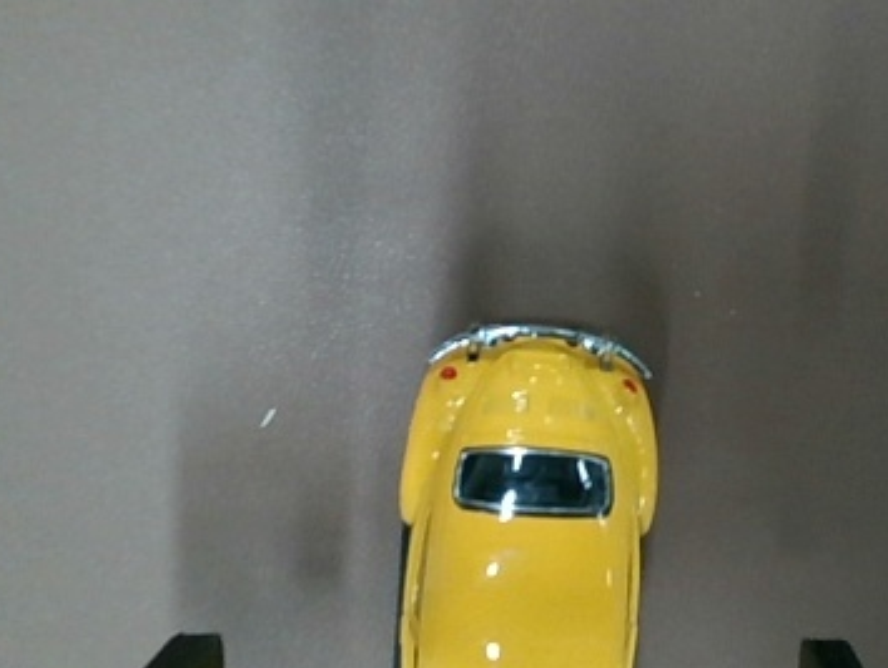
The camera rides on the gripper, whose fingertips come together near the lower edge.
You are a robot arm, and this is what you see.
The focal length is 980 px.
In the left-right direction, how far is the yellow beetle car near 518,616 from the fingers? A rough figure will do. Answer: Right 1 mm.
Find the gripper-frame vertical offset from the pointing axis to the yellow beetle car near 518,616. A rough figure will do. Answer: Up 13 mm.
